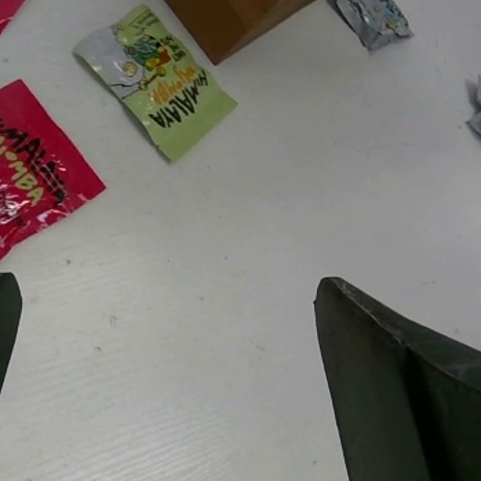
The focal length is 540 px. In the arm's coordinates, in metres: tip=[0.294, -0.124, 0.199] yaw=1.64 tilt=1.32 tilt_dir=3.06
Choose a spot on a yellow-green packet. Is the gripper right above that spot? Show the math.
Yellow-green packet: at (156, 82)
Going straight down, the gripper lands at: (12, 369)
Error right in the picture ≈ 0.071 m
Error up in the picture ≈ 0.205 m
Picture right, in the arm's axes = (cos(yaw), sin(yaw)) = (cos(1.64), sin(1.64)) = (-0.069, 0.998)
Picture up, in the arm's axes = (-sin(yaw), cos(yaw)) = (-0.998, -0.069)
Move = error right * picture right + error up * picture up = 0.071 * (-0.069, 0.998) + 0.205 * (-0.998, -0.069) = (-0.209, 0.057) m
Target = tip + move = (0.294, -0.124) + (-0.209, 0.057) = (0.085, -0.067) m
Distance to move = sqrt((-0.209)^2 + 0.057^2) = 0.217 m
Lined up (within 0.02 m)? 0.217 >= 0.02, so no
